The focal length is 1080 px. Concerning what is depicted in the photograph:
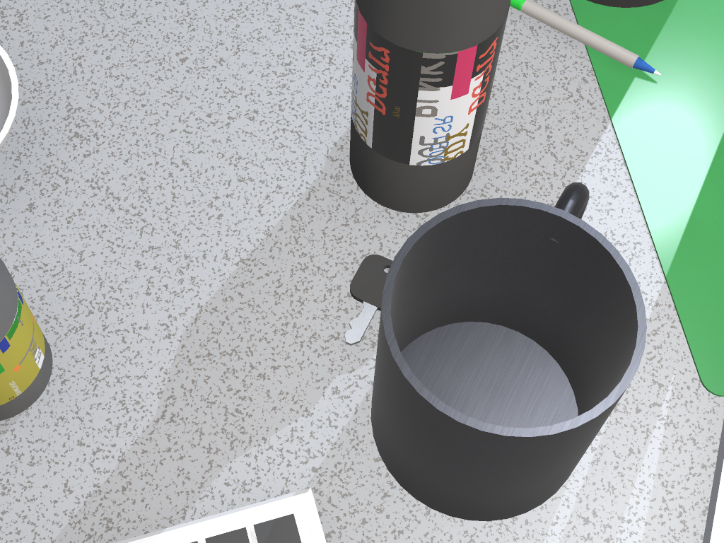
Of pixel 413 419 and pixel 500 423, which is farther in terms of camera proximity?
pixel 500 423

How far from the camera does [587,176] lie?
51.7 centimetres

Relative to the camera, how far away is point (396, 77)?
0.421 m

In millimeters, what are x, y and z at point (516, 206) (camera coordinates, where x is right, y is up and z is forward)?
(56, 23, 389)

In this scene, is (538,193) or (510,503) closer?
(510,503)

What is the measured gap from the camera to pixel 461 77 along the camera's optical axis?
0.419 m

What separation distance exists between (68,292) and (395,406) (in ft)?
0.574

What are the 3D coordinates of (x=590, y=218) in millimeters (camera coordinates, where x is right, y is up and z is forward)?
(107, 25, 506)

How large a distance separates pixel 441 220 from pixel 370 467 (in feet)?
0.392

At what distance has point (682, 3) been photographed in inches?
22.37

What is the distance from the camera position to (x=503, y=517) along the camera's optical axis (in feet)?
1.429

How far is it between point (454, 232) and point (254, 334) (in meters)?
0.118

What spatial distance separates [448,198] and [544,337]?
0.083 m

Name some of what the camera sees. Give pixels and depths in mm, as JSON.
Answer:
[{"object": "mug", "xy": [501, 353], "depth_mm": 468}]

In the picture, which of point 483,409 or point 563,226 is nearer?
point 563,226

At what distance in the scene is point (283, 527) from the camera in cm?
41.7

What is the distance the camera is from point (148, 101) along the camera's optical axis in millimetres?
530

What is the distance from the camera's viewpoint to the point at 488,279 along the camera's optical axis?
439 mm
